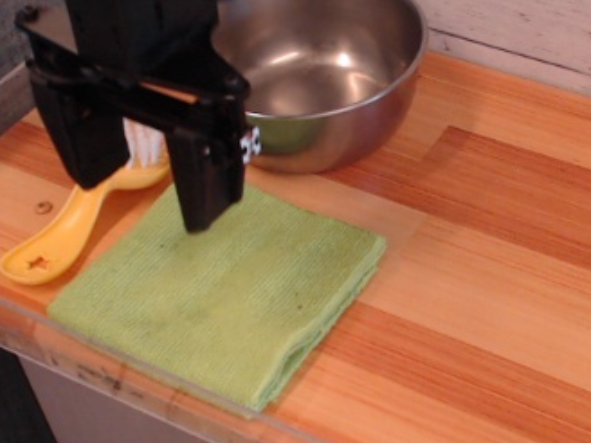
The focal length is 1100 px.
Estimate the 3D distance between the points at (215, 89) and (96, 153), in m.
0.09
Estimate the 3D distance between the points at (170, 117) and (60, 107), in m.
0.05
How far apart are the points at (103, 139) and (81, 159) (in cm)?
1.3
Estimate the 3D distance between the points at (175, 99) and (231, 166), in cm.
3.4
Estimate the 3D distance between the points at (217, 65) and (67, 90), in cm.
6.7
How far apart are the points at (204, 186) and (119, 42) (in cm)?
5.8
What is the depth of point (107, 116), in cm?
43.2
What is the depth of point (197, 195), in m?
0.40
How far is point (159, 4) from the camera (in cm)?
37.5
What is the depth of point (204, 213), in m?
0.40
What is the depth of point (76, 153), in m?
0.42
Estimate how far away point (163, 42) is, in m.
0.38
